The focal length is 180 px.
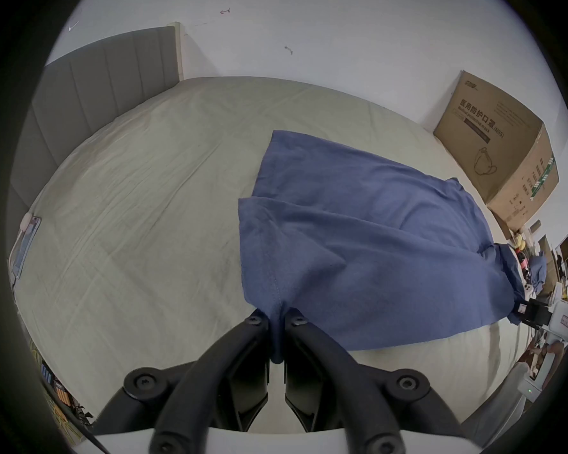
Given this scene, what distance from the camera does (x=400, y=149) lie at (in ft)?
1.353

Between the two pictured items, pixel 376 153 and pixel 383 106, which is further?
pixel 383 106

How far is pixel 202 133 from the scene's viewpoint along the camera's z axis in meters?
0.308

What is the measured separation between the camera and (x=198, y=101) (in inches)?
16.94

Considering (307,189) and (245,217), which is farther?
(307,189)

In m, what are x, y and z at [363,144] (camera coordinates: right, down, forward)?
(0.186, -0.195, 0.372)

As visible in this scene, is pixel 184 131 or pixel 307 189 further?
pixel 184 131

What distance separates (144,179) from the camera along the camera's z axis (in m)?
0.224

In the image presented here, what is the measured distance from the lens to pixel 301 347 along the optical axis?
67mm

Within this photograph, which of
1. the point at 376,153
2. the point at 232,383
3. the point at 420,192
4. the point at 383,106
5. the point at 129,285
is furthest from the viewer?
the point at 383,106

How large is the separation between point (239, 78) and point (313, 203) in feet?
2.815

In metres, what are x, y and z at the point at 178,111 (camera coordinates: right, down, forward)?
(-0.288, -0.325, 0.381)

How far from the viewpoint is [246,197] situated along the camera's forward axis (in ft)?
0.742

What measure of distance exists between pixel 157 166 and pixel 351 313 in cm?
34.4

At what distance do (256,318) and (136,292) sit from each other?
0.147 meters

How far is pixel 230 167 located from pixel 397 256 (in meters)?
0.262

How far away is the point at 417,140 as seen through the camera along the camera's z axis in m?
0.524

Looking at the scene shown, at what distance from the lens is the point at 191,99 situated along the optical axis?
0.444 m

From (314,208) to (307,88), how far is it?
2.404 feet

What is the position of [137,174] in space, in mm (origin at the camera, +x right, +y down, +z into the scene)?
(-244, -90, 228)

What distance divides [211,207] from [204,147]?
14.6 cm

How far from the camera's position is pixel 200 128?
12.71 inches

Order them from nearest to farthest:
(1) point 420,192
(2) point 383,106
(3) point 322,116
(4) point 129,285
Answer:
(4) point 129,285 → (1) point 420,192 → (3) point 322,116 → (2) point 383,106
